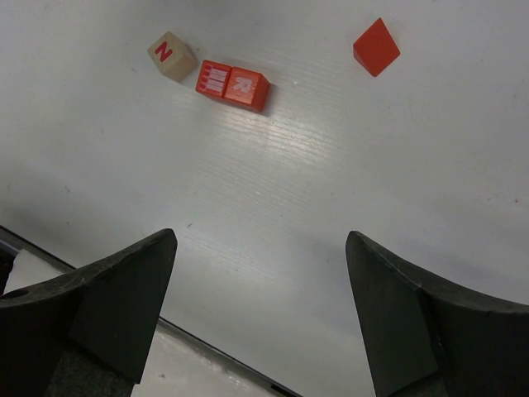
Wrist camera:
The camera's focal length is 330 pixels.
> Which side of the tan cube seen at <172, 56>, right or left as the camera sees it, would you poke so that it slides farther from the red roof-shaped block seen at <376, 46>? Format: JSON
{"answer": "right"}
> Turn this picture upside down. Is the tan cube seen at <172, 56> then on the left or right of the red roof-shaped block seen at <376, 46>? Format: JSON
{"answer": "right"}
